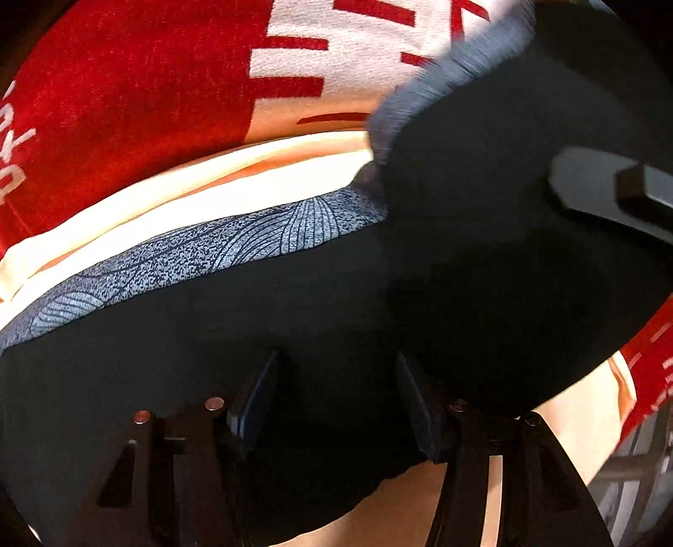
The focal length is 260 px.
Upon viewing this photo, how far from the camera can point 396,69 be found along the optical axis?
159 mm

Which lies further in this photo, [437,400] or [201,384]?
[201,384]

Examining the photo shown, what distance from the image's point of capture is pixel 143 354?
0.382ft

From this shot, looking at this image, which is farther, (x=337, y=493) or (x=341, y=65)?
(x=341, y=65)

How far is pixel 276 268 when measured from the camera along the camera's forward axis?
0.480 ft

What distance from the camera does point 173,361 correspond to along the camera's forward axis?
0.119 metres

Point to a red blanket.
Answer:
(126, 109)

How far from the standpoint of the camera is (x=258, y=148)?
0.176 meters

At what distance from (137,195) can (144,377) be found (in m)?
0.138

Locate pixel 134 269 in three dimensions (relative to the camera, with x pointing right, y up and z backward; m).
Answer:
(-0.134, 0.011, -0.131)

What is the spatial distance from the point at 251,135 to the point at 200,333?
15.6 cm

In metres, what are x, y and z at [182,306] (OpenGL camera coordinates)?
(-0.091, -0.012, -0.131)

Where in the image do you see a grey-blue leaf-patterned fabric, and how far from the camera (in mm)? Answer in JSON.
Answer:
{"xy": [202, 252], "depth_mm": 143}

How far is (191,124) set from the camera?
0.141 m

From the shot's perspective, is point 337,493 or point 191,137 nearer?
point 337,493

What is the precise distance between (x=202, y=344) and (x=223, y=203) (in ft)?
0.321

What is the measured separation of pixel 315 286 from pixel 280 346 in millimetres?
38

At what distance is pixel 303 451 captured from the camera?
10.6 centimetres

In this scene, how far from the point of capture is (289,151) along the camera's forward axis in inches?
7.30
